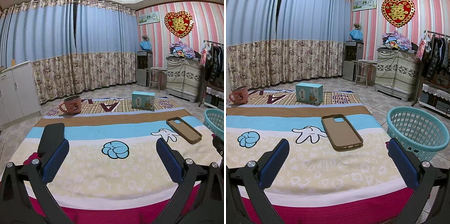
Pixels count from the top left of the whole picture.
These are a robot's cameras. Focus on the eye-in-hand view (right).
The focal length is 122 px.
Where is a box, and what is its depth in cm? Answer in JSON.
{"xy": [309, 93], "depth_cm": 47.5}
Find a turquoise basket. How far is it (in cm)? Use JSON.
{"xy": [417, 133], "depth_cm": 43.7}
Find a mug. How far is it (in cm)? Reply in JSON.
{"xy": [239, 94], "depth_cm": 39.2}
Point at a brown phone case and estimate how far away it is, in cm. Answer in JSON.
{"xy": [341, 133], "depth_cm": 31.3}
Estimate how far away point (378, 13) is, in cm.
222.0
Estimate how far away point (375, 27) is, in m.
2.42
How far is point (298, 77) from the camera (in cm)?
263.1
